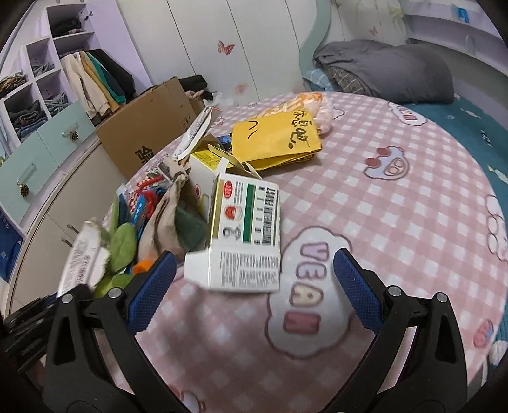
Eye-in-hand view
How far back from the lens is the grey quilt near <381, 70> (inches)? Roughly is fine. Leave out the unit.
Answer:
26
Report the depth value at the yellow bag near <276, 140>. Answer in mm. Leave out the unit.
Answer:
189
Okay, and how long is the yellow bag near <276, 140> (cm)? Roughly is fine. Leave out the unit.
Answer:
9
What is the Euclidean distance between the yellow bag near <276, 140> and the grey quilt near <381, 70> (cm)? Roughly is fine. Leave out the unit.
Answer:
96
